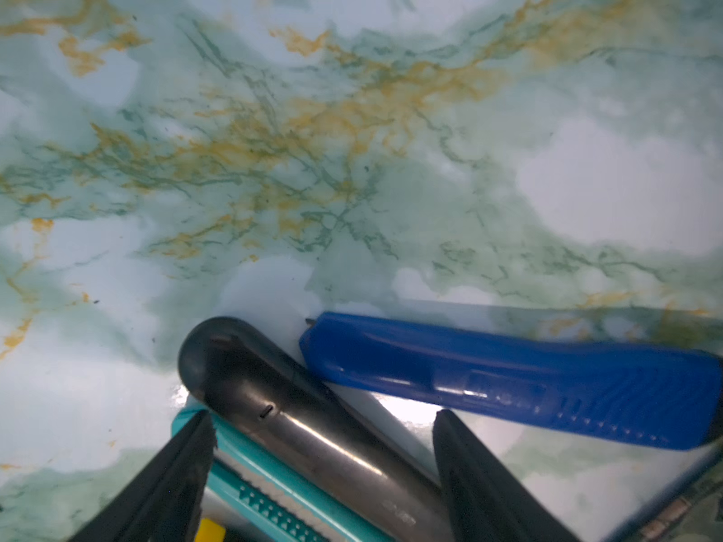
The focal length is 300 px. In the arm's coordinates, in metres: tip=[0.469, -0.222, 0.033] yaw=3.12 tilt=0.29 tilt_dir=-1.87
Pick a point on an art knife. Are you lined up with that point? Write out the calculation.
Art knife: at (293, 422)
Where the gripper would land: (317, 419)
Error right in the picture ≈ -0.008 m
Error up in the picture ≈ 0.000 m
Picture right, in the arm's axes = (cos(yaw), sin(yaw)) = (cos(3.12), sin(3.12)) = (-1.000, 0.022)
Picture up, in the arm's axes = (-sin(yaw), cos(yaw)) = (-0.022, -1.000)
Move = error right × picture right + error up × picture up = -0.008 × (-1.000, 0.022) + 0.000 × (-0.022, -1.000) = (0.008, 0.000) m
New position = tip + move = (0.469, -0.222) + (0.008, 0.000) = (0.477, -0.222) m
Length of the move = √(0.008² + 0.000²) = 0.008 m
Lined up (within 0.02 m)? 0.008 < 0.02, so yes
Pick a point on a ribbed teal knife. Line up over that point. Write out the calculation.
Ribbed teal knife: at (268, 497)
Where the gripper would land: (317, 419)
Error right in the picture ≈ -0.018 m
Error up in the picture ≈ -0.038 m
Picture right, in the arm's axes = (cos(yaw), sin(yaw)) = (cos(3.12), sin(3.12)) = (-1.000, 0.022)
Picture up, in the arm's axes = (-sin(yaw), cos(yaw)) = (-0.022, -1.000)
Move = error right × picture right + error up × picture up = -0.018 × (-1.000, 0.022) + (-0.038) × (-0.022, -1.000) = (0.019, 0.038) m
New position = tip + move = (0.469, -0.222) + (0.019, 0.038) = (0.488, -0.184) m
Length of the move = √(0.019² + 0.038²) = 0.042 m
Lined up already (within 0.02 m)? 0.042 ≥ 0.02, so no
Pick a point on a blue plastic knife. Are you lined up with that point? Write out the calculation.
Blue plastic knife: at (504, 376)
Where the gripper would land: (317, 419)
Error right in the picture ≈ 0.063 m
Error up in the picture ≈ 0.011 m
Picture right, in the arm's axes = (cos(yaw), sin(yaw)) = (cos(3.12), sin(3.12)) = (-1.000, 0.022)
Picture up, in the arm's axes = (-sin(yaw), cos(yaw)) = (-0.022, -1.000)
Move = error right × picture right + error up × picture up = 0.063 × (-1.000, 0.022) + 0.011 × (-0.022, -1.000) = (-0.063, -0.010) m
New position = tip + move = (0.469, -0.222) + (-0.063, -0.010) = (0.406, -0.232) m
Length of the move = √((-0.063)² + (-0.010)²) = 0.064 m
Lined up (within 0.02 m)? 0.064 ≥ 0.02, so no
